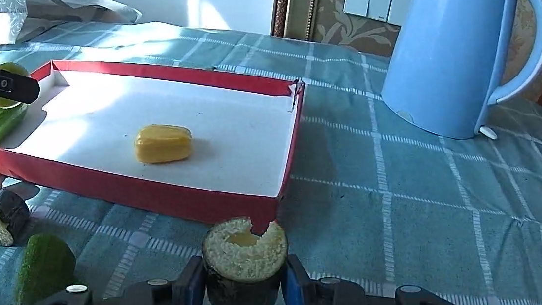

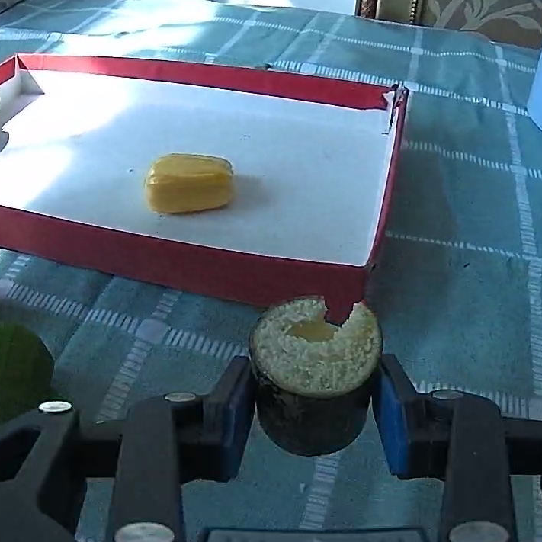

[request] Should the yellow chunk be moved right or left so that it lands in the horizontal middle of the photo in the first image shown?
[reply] right
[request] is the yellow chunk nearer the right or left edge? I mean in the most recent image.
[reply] left
